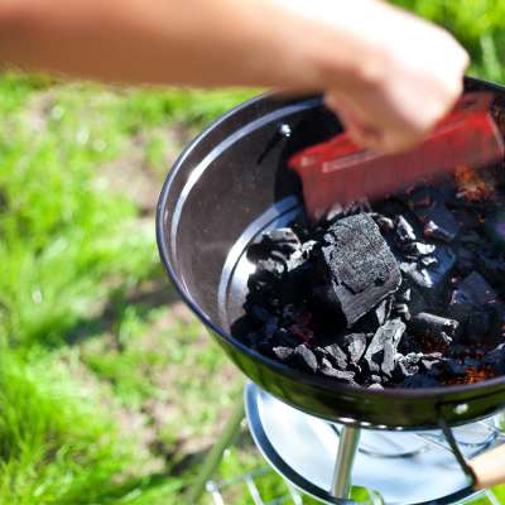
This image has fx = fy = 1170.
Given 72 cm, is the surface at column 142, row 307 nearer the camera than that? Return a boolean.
False

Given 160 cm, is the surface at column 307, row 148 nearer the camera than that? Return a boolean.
True

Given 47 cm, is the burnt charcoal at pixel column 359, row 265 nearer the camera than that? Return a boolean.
False

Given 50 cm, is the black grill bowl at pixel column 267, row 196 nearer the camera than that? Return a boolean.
False

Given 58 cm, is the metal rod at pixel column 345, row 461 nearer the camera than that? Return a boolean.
False

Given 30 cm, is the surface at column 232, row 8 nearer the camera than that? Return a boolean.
False

